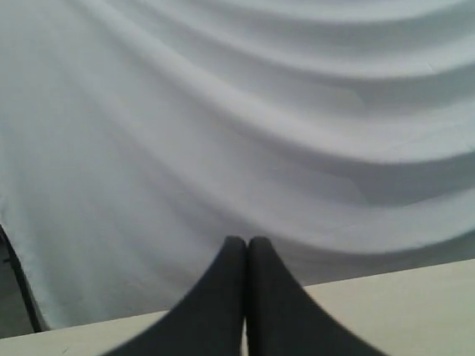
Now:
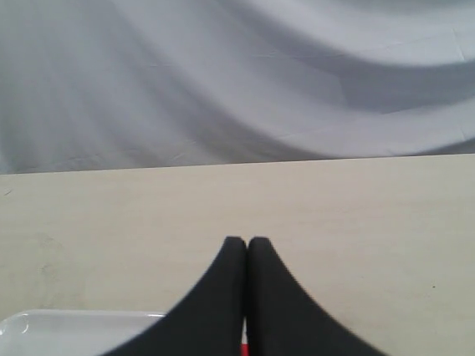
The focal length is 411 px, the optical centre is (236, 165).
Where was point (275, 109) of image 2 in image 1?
[298, 216]
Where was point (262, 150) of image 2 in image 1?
[291, 256]
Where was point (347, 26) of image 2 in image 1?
[351, 135]
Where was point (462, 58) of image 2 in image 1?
[466, 147]
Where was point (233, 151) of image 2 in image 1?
hidden
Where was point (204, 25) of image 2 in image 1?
[222, 151]
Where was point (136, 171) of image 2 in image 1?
hidden
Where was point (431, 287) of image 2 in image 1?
out of view
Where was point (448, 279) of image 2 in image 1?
out of view
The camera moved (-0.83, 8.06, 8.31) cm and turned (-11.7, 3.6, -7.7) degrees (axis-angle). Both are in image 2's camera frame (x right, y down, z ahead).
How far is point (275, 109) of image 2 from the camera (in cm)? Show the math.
Match in image 1: (298, 216)
Lens distortion: small
With the camera's turn undone = (298, 216) rotated by (11.7, -3.6, 7.7) degrees = (270, 138)
Parallax in y = 138 - 109 = 29 px
Pixels from centre = 138 - 165 = -27 px
Depth = (focal length · move down - pixels from centre · move ahead) / parallax = (411 · 8.06 - (-27) · 8.31) / 29 = (3312.66 - (-224.37)) / 29 = 3537.03 / 29 = 122.0 cm
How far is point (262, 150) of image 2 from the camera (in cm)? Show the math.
Match in image 1: (291, 256)
Lens distortion: small
With the camera's turn undone = (291, 256) rotated by (11.7, -3.6, 7.7) degrees = (257, 175)
Parallax in y = 175 - 150 = 25 px
Pixels from centre = 175 - 165 = 10 px
Depth = (focal length · move down - pixels from centre · move ahead) / parallax = (411 · 8.06 - 10 · 8.31) / 25 = (3312.66 - 83.1) / 25 = 3229.56 / 25 = 129.2 cm
